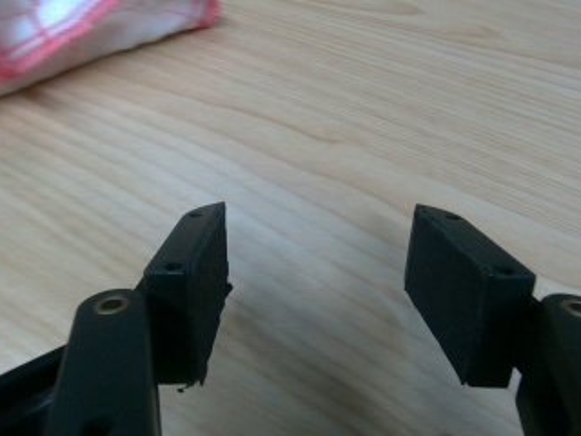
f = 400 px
Is the distance from the camera to the cloth seen at <31, 37> greater than the distance to the spot at <215, 211>?
yes
What is the distance between the camera and the spot at <173, 322>, in inches?
roughly 2.8in
how far away is the spot at <567, 284> from the camera in this shot
I need it in inches.
roughly 4.8in
Say the depth of the spot at <111, 93>. I need it in inches.
roughly 6.2in
